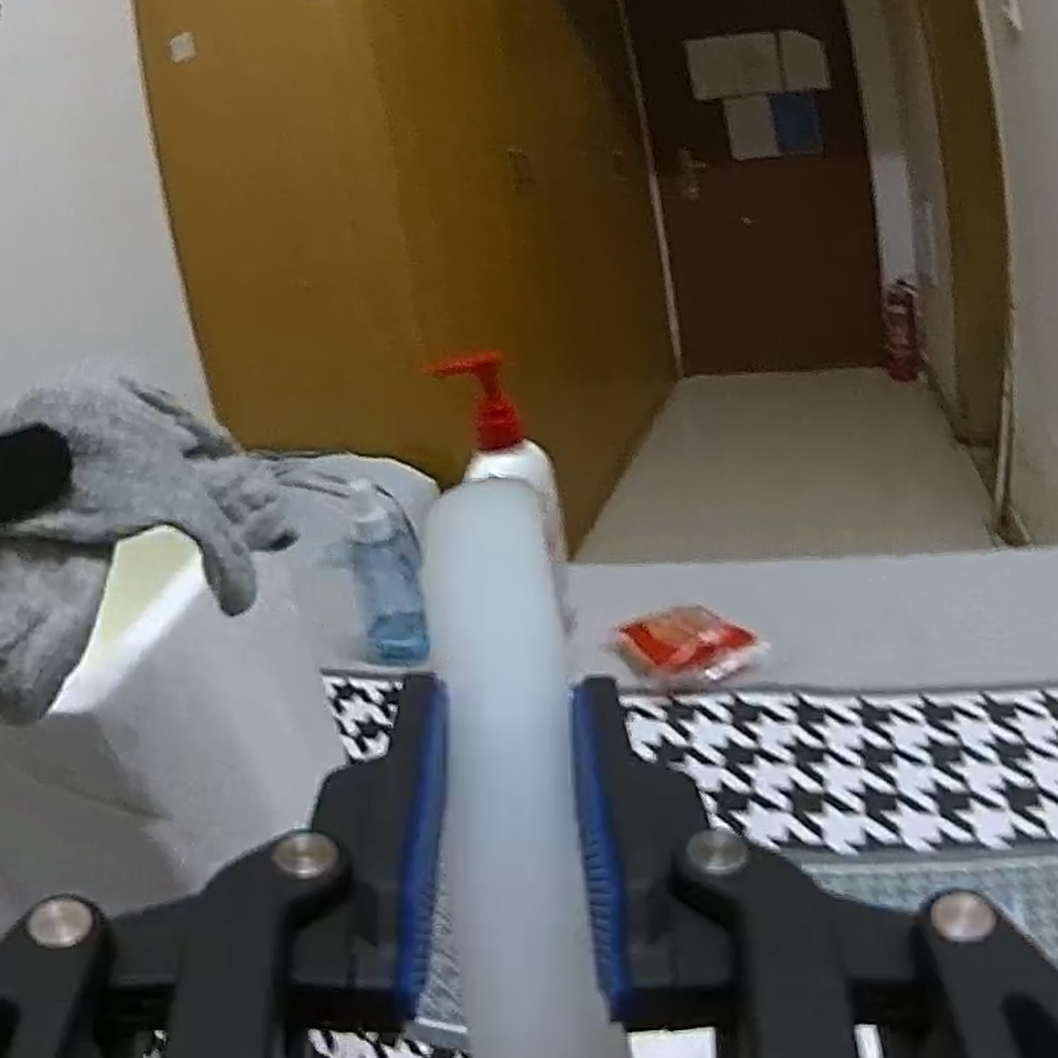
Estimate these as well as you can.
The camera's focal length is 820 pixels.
Setting something down next to the glove but not between the white foam tube and the glove, which side of the glove should it go, left or right?
left
In a depth image where larger numbers mean farther from the camera, which would have the larger value, the small blue spray bottle near <386, 576> or the white foam tube?
the small blue spray bottle
Does moving the glove a short way to the left in the image take it farther from the red packet near <689, 645>?
yes
Treating the picture as a map oriented with north at the top, which is further south: the glove or the white foam tube?
the white foam tube
In the camera image, which way does the gripper travel when it goes straight from the red packet near <689, 645> over to the small blue spray bottle near <386, 576>: left or right?
left
Suppose the white foam box near <78, 716> and a cup placed at the exact middle of the image trade positions. Which way does the white foam box near <78, 716> travel, right or left?
right
